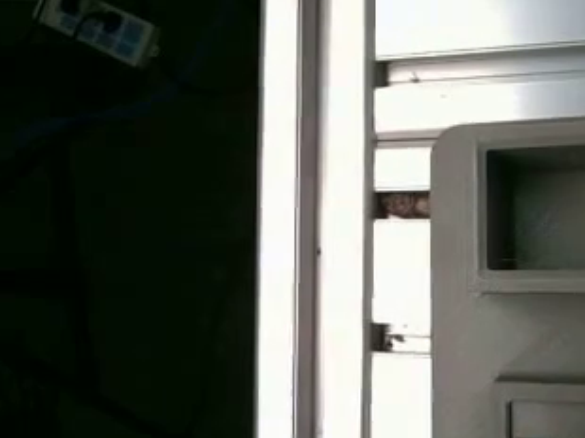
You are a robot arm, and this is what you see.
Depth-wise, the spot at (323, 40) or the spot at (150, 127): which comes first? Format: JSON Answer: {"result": "spot at (323, 40)"}
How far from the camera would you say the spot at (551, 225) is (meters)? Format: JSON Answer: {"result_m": 0.183}
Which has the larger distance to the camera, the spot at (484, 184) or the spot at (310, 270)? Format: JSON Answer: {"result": "spot at (310, 270)"}
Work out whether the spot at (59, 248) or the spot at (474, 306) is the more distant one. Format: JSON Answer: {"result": "spot at (59, 248)"}
